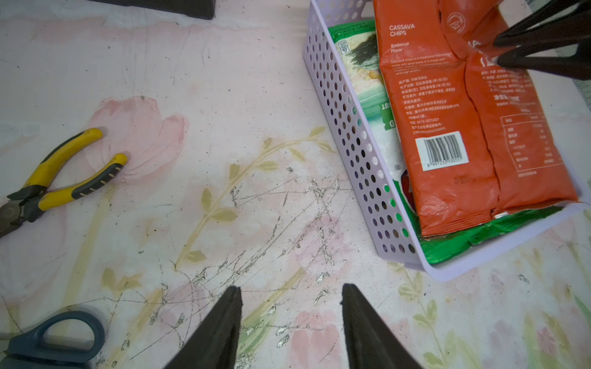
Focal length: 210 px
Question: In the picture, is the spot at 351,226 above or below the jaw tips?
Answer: The spot at 351,226 appears above the jaw tips in the picture.

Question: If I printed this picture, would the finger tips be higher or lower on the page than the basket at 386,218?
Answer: In the picture, the finger tips appear lower than the basket at 386,218.

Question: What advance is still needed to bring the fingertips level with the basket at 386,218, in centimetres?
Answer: Close to 11.8 cm.

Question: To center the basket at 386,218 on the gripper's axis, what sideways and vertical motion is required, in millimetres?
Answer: To line the gripper up with the basket at 386,218 in its own frame, it should move 101 mm to the right and 47 mm down.

